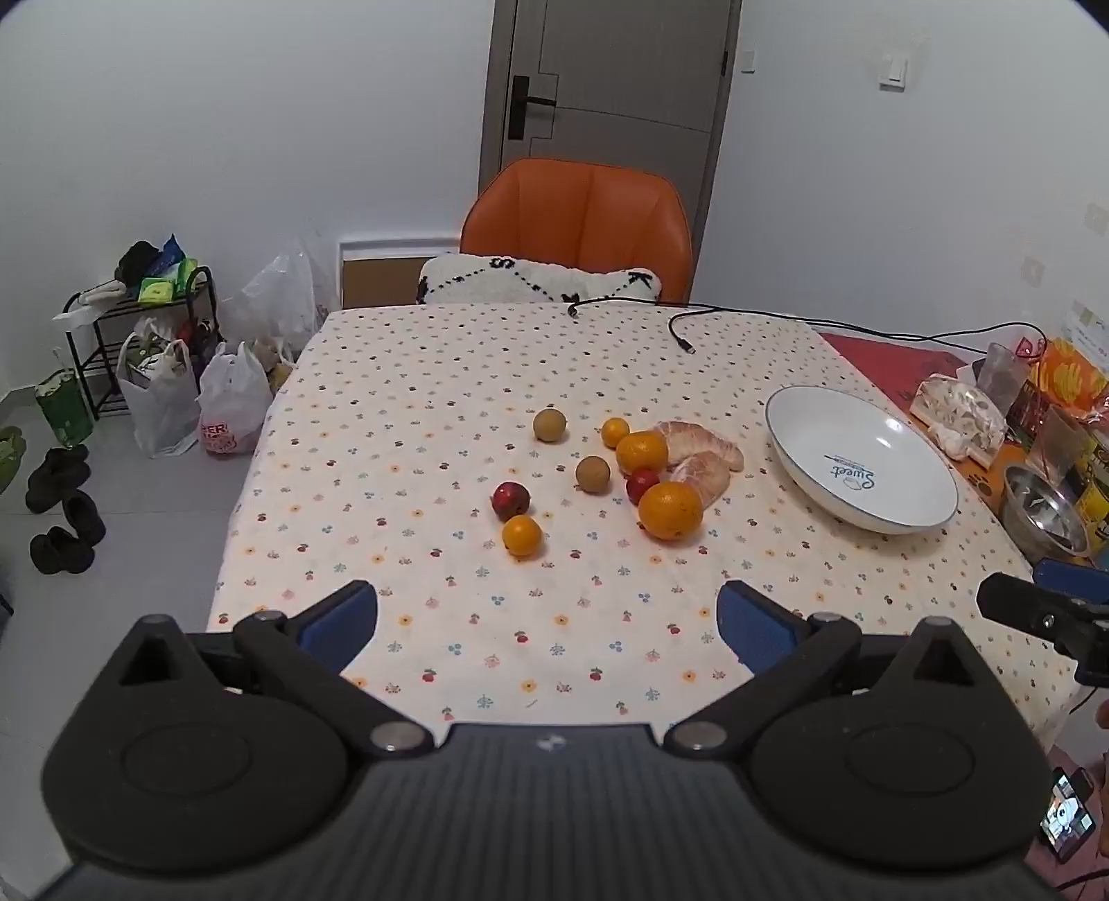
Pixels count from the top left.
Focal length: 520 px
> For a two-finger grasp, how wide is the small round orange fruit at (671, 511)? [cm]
Approximately 4.3 centimeters.
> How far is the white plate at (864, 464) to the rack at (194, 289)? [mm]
Approximately 1902 millimeters.
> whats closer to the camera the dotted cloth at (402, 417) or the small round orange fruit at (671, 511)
The small round orange fruit.
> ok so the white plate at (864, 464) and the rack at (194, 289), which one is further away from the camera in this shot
The rack.
